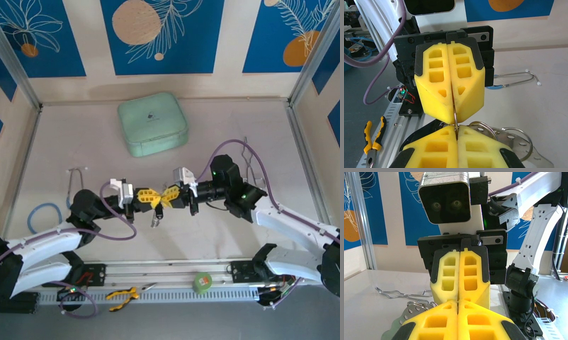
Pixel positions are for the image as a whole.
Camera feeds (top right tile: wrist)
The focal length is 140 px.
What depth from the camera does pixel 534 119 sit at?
0.352m

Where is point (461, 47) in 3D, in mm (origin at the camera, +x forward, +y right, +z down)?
(111, 5, -29)

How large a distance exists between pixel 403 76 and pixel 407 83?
2.5 centimetres

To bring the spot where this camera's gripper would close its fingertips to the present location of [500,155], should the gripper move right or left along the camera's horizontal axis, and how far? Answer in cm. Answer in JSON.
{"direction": "right", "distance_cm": 1.8}

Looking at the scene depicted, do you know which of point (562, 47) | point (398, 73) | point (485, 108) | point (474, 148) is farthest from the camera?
point (562, 47)

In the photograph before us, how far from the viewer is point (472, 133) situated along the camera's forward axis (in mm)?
78

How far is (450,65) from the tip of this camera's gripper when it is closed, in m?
0.048

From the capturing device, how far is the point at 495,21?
603 mm

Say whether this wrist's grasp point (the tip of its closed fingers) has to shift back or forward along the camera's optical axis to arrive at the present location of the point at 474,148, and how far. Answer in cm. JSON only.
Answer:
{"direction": "back", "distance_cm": 2.2}

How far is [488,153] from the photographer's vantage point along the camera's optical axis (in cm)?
6.0

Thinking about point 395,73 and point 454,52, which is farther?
point 395,73

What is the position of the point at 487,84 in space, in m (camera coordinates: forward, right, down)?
(0.157, 0.037, 0.000)

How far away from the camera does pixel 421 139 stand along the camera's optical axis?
0.072 metres

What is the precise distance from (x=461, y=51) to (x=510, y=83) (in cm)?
39.0

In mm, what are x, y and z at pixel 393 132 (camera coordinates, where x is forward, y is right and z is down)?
(359, -162, 127)

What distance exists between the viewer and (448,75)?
9.2 centimetres

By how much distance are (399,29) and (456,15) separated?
5.61 inches

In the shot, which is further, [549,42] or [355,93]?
[549,42]

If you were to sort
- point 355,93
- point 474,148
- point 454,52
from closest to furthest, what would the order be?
point 474,148 → point 454,52 → point 355,93

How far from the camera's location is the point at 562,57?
554 mm

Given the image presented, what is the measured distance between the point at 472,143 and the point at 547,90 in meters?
0.449

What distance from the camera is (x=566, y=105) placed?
0.374 meters

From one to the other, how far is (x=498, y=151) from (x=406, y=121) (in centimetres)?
36.5

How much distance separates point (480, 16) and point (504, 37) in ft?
0.509

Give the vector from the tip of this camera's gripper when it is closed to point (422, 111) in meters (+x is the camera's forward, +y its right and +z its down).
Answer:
(0.312, -0.097, 0.047)

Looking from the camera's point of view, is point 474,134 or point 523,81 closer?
point 474,134

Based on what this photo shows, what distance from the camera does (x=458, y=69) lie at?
0.097 m
